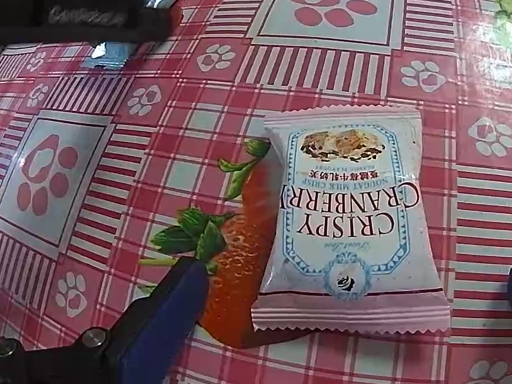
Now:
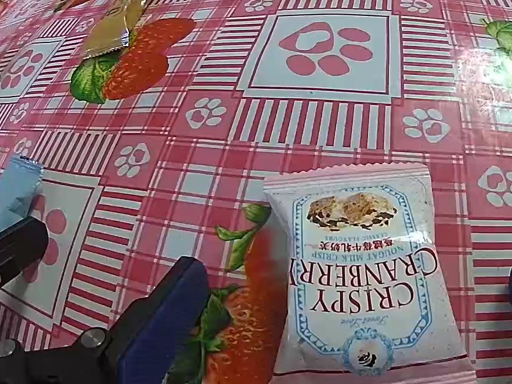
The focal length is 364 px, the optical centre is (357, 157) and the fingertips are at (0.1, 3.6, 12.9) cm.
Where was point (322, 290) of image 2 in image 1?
[309, 214]
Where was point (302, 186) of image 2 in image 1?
[300, 122]
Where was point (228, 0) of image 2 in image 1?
out of view
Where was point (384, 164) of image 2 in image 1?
[378, 106]
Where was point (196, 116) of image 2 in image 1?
[207, 60]
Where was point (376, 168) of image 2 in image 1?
[370, 109]
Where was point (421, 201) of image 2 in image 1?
[409, 140]
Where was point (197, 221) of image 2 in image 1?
[201, 154]
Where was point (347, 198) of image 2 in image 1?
[340, 133]
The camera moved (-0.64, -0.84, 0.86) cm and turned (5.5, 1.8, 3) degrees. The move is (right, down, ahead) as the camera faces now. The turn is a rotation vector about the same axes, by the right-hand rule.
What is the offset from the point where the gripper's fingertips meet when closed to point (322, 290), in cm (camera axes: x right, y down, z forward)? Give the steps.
Match in image 1: (309, 214)
Lens distortion: too large to triangulate
Depth by eye: about 9.0 cm
Right of the camera: about -0.9 cm
Down from the camera: about 3.5 cm
From the fingertips = (right, down, depth) - fingertips = (-0.9, 3.5, 9.0) - (0.1, 3.6, 12.9) = (-1.0, -0.1, -3.9) cm
Between the fingers? maybe
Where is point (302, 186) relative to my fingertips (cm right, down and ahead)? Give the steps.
Match in image 1: (300, 122)
Lens distortion: small
Without the rotation = (300, 122) rotated by (-5.5, -1.8, -3) degrees = (288, 160)
Disparity in y = 160 - 186 = -26 px
Pixels from centre = 160 - 157 = 3 px
Depth = (focal length * move down - pixels from centre * move ahead) / disparity = (364 * (-0.84) - 3 * 0.86) / (-26) = (-305.76 - 2.58) / (-26) = -308.34 / (-26) = 11.9 cm
Right of the camera = (x - centre x) * depth / focal length = (302 - 357) * 11.9 / 364 = -1.8 cm
Down from the camera = (y - centre y) * depth / focal length = (186 - 157) * 11.9 / 364 = 0.9 cm
From the fingertips = (right, down, depth) - fingertips = (-1.8, 0.9, 11.9) - (0.1, 3.6, 12.9) = (-1.9, -2.7, -1.0) cm
Between the fingers? no
